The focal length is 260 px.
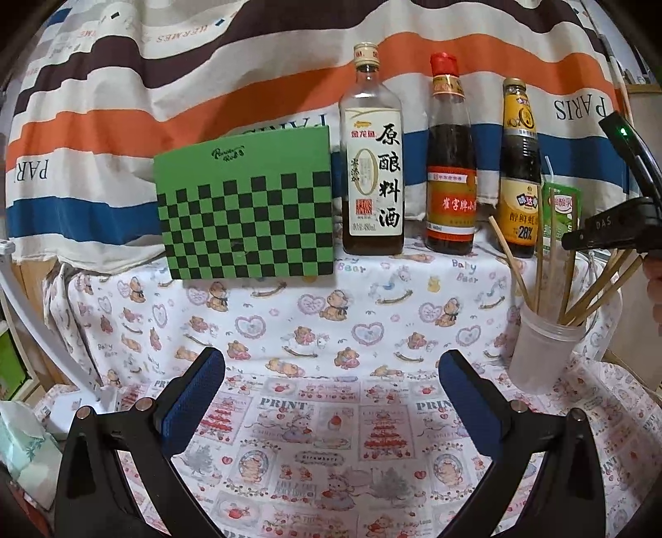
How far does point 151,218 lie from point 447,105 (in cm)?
40.1

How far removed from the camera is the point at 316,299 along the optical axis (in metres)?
0.266

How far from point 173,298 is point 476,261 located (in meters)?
0.357

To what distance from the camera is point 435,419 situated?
22.2 cm

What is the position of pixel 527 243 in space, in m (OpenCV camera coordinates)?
(0.255, -0.042, 0.253)

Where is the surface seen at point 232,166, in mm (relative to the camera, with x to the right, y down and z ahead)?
(-84, -95, 194)

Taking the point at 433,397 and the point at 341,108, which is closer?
the point at 341,108

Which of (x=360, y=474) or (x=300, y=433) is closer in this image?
(x=360, y=474)

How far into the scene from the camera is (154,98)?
8.67 inches

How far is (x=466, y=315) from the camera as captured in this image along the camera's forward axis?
0.273 m

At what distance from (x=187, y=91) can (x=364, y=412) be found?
0.433 meters

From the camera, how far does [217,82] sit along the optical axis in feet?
0.697

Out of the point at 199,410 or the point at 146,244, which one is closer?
the point at 199,410

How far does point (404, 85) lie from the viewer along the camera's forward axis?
231mm

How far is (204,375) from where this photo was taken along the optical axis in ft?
0.283

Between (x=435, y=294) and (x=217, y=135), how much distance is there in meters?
0.332

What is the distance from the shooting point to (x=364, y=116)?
0.734 feet

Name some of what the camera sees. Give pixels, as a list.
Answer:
- cup (546,352)
